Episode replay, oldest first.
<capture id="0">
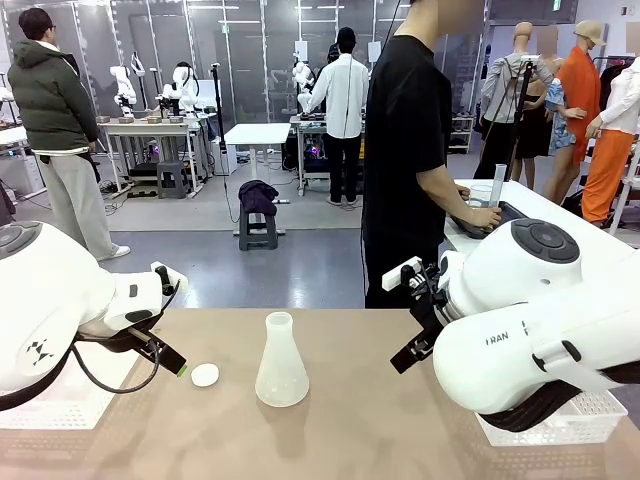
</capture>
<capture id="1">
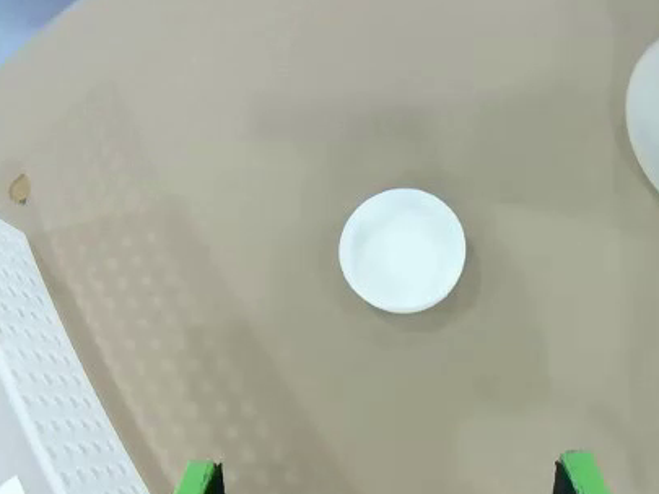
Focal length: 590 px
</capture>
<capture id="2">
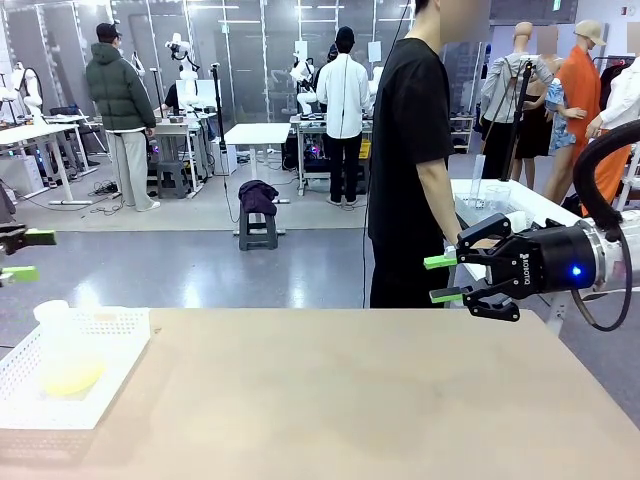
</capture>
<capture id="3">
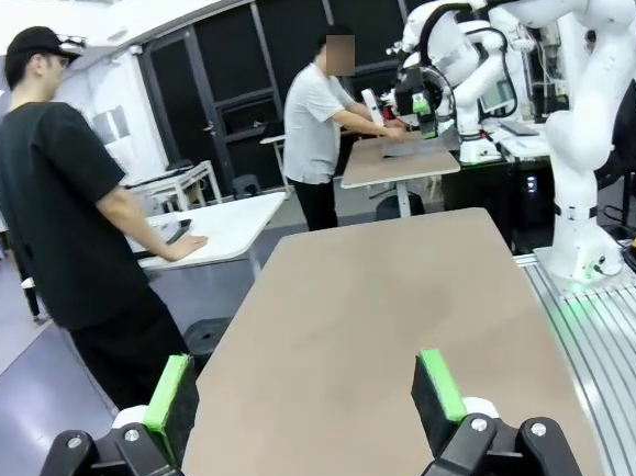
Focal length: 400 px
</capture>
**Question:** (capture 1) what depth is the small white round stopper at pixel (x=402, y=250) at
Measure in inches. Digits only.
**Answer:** 9.9

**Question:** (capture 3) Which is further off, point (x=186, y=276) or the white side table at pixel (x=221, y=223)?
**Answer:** point (x=186, y=276)

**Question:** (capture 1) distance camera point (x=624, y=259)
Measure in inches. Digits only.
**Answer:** 9.2

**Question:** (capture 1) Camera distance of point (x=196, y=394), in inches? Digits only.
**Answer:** 10.3

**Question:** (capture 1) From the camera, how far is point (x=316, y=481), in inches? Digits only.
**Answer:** 9.5

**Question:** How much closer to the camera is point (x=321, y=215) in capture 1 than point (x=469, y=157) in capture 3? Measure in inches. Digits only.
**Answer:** 62.6

